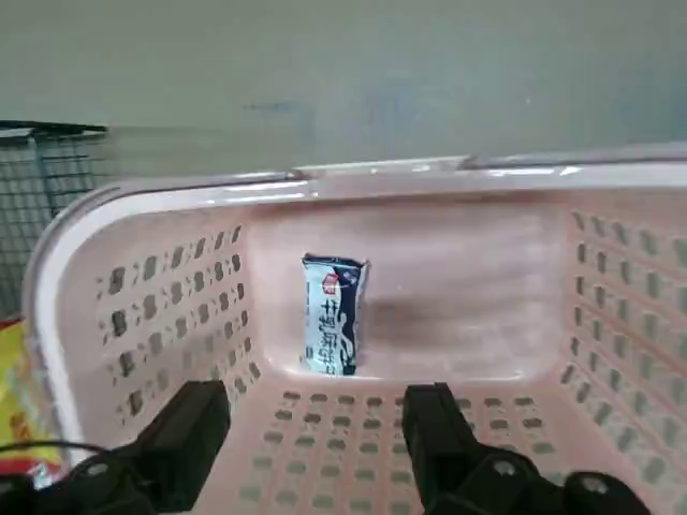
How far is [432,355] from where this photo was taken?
32.6cm

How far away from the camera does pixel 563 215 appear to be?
0.281 m

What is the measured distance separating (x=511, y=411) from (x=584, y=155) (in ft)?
0.728

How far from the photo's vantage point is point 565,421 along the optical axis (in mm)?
273

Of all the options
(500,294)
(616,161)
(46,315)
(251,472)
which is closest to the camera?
(616,161)

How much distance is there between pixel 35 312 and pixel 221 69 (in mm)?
214

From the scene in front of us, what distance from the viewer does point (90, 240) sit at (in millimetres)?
160

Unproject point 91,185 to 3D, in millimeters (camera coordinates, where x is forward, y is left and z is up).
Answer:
(340, 211, 64)

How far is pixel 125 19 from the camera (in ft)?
0.995

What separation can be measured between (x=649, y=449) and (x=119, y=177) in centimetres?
39.6

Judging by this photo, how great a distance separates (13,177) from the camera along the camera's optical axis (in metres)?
0.350

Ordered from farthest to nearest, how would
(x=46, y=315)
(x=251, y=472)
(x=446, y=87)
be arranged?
(x=446, y=87) → (x=251, y=472) → (x=46, y=315)

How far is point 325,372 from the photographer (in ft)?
1.046

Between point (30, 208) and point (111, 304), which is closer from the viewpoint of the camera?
point (111, 304)

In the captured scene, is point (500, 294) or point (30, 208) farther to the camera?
point (30, 208)

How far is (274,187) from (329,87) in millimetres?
176

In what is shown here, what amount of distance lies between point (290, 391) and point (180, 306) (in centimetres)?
12.9

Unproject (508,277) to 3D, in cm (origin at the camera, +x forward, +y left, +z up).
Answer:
(30.2, -11.8, -1.1)

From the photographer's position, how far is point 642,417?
0.215 metres

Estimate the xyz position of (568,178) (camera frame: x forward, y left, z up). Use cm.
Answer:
(13.0, -7.0, 2.6)

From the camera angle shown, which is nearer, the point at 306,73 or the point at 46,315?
the point at 46,315

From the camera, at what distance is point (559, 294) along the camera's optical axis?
0.972 feet

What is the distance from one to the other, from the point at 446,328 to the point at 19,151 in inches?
14.86
